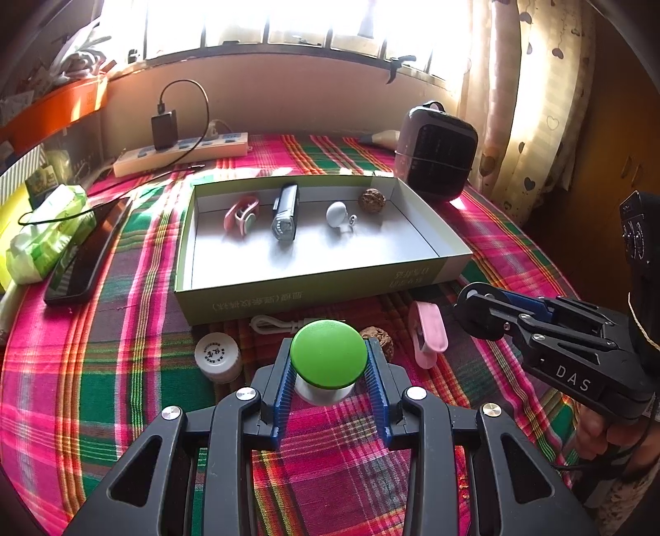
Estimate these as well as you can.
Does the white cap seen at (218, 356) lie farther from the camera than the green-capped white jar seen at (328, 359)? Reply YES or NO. YES.
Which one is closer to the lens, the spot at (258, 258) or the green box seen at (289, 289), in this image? The green box seen at (289, 289) sits closer.
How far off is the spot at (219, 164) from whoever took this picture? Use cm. 34.4cm, roughly.
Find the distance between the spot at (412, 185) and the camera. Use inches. About 12.8in from the camera.
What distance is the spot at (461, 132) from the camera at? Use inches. Its depth is about 10.6in.
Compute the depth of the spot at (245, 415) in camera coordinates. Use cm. About 7.0cm.
